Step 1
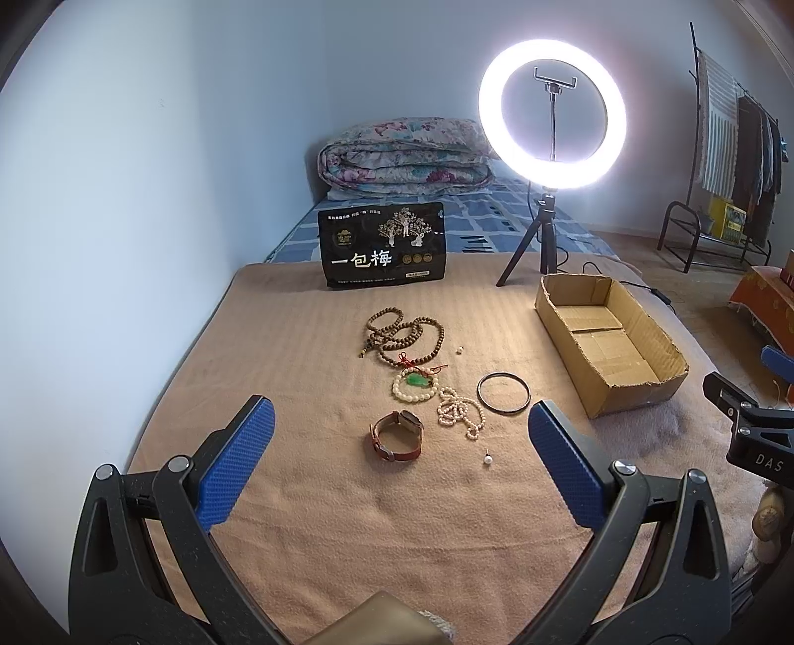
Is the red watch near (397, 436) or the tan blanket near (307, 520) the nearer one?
tan blanket
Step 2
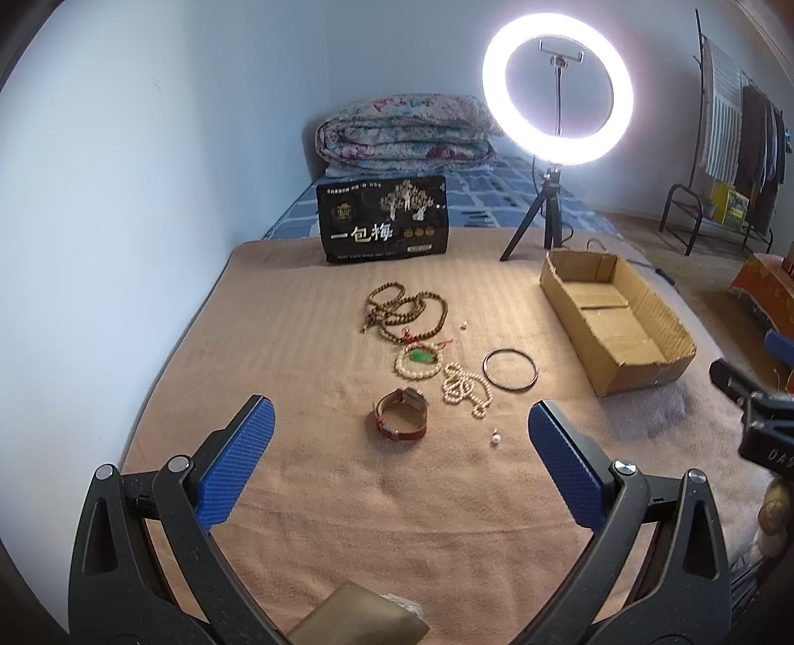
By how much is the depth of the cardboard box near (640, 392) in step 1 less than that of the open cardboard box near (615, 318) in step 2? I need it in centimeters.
13.2
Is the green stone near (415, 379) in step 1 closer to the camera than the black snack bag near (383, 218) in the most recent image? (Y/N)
Y.
